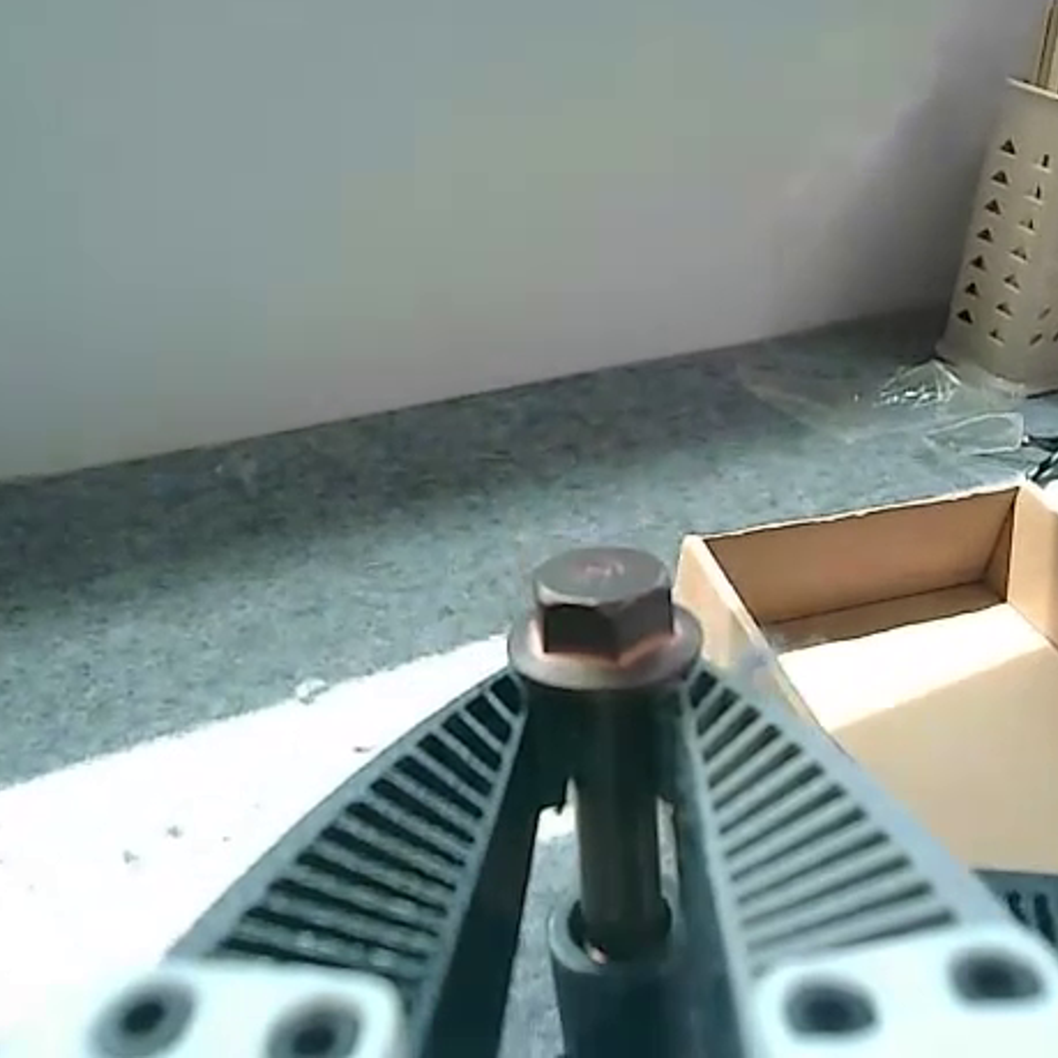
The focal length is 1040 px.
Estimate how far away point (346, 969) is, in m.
0.08
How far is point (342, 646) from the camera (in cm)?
37.9
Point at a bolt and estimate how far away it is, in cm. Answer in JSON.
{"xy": [602, 609], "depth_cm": 9.8}
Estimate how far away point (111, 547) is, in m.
0.41
